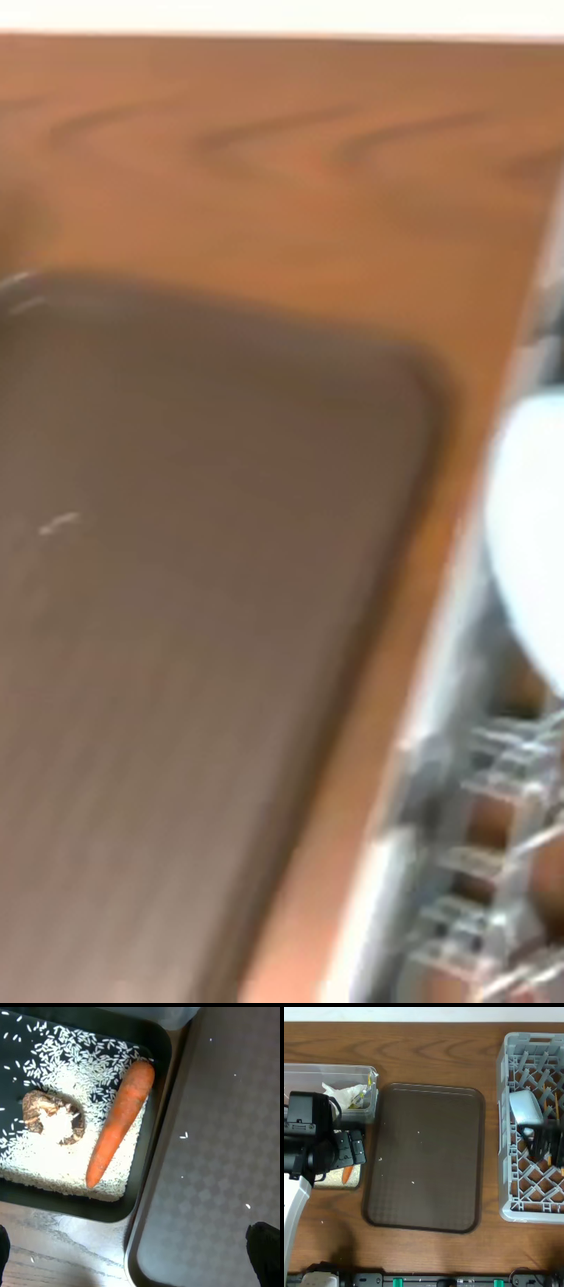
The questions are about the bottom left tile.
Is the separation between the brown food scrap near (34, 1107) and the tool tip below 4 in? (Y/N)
N
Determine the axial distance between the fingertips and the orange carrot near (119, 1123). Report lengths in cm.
15.4 cm
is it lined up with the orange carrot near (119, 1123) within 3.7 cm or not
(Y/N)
Y
